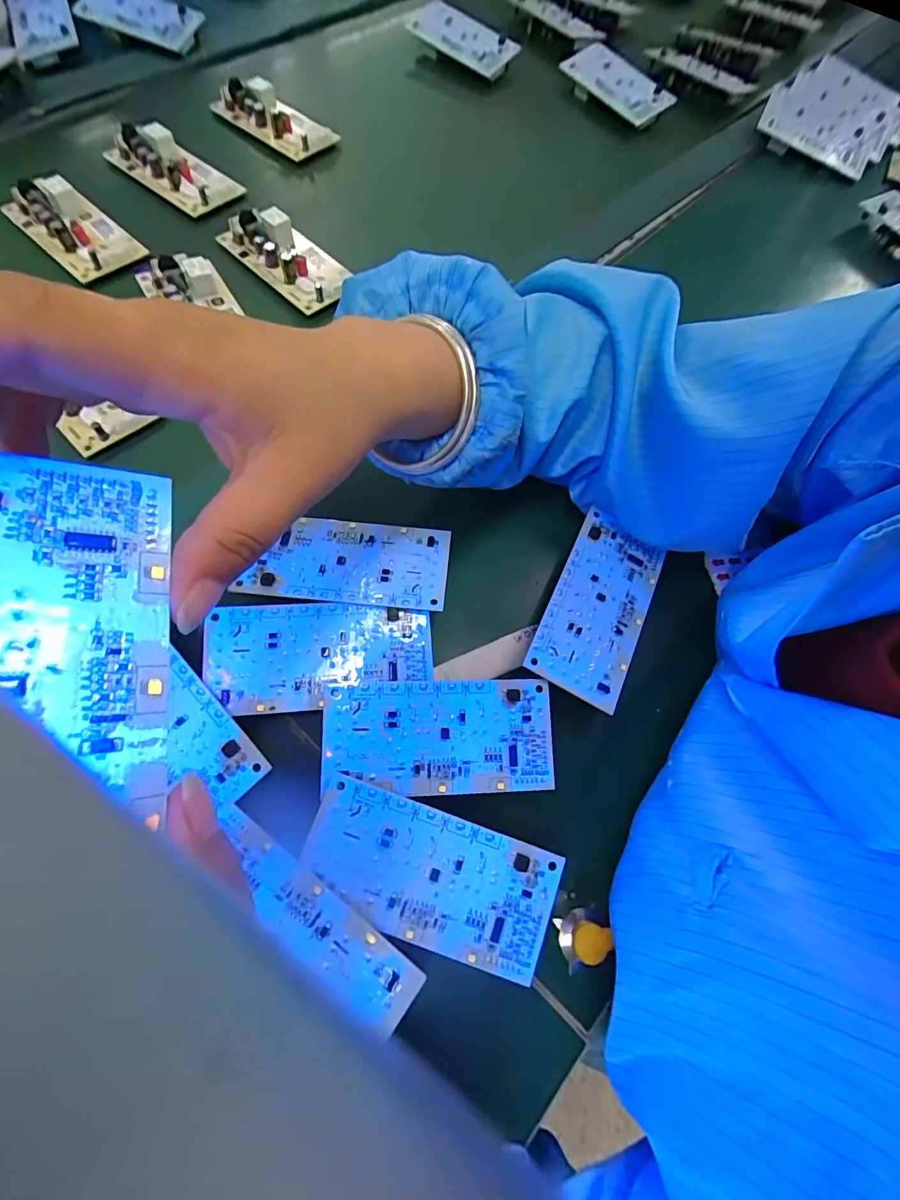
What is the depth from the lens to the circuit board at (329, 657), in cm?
25.0
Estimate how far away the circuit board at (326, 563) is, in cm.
27.2
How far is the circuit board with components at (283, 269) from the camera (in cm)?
36.9
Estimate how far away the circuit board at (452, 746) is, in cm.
24.4
